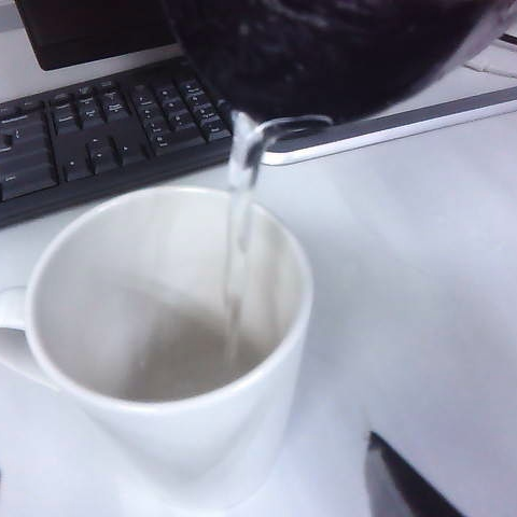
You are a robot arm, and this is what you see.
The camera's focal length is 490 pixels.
The keyboard at x=32, y=140 sits 12.7 in from the gripper's fingertips.
